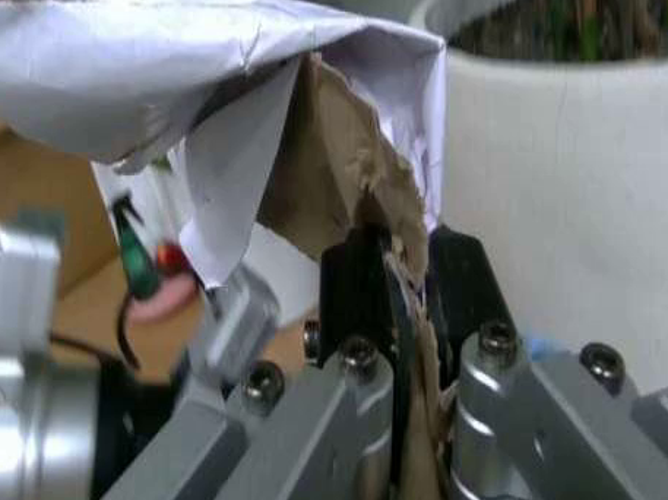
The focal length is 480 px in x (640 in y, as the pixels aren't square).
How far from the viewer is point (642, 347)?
0.356 metres

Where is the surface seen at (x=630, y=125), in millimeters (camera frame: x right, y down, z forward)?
(190, -60, 294)

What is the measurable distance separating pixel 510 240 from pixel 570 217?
2.14 inches

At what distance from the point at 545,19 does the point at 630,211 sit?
0.235 metres

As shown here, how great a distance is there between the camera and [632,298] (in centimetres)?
34.2

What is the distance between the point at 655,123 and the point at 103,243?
1.402 m

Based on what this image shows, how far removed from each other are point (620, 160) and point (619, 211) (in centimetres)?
2.9

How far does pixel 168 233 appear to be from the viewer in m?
1.246

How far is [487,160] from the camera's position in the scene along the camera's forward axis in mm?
371

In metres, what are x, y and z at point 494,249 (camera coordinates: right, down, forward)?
(0.138, 0.000, 0.402)

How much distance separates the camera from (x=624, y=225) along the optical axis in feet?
1.053

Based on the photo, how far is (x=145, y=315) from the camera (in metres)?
1.168

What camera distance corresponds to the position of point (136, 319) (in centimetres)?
117.5

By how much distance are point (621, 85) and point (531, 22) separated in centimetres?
22.9

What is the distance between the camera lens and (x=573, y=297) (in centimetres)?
36.5

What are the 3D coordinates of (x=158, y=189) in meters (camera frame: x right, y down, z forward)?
(-0.443, -0.115, 1.192)

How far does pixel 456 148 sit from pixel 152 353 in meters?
0.889

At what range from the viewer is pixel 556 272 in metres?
0.365
